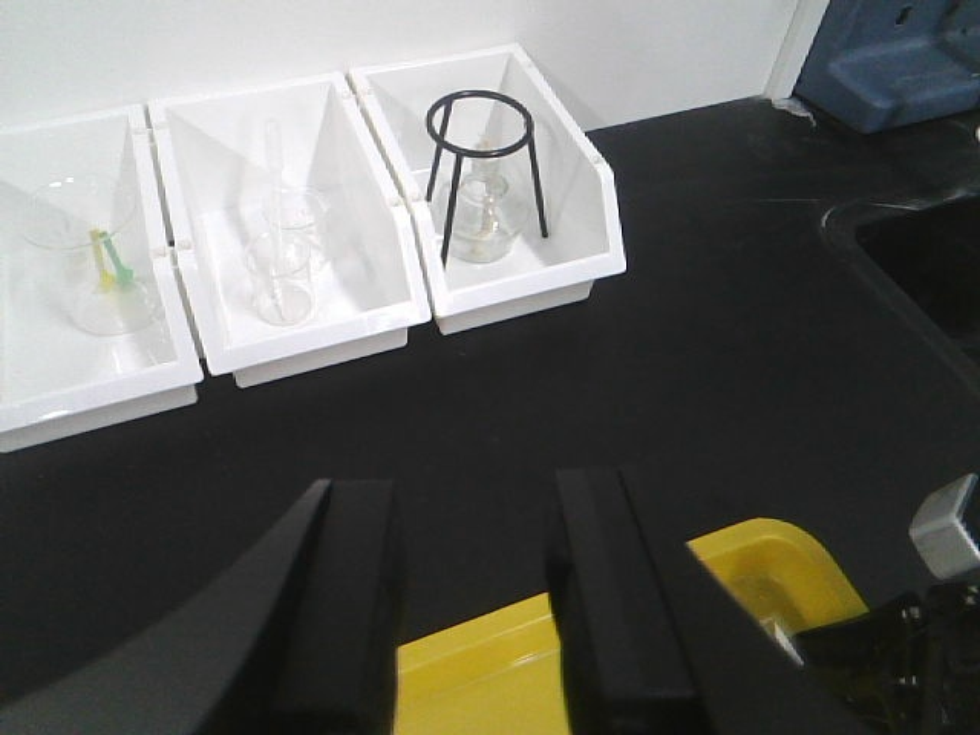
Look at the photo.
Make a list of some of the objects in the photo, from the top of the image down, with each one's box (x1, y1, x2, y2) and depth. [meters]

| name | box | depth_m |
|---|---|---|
| blue plastic container | [795, 0, 980, 133] | 0.792 |
| white plastic bin | [349, 44, 626, 334] | 0.600 |
| white plastic bin | [149, 74, 430, 387] | 0.625 |
| white plastic bin | [0, 106, 202, 452] | 0.556 |
| clear glass beaker | [21, 175, 159, 335] | 0.581 |
| black sink | [825, 187, 980, 383] | 0.690 |
| yellow plastic stick | [89, 228, 115, 291] | 0.577 |
| clear glass beaker | [245, 230, 315, 326] | 0.628 |
| yellow tray | [688, 518, 868, 635] | 0.479 |
| yellow tray | [395, 594, 570, 735] | 0.439 |

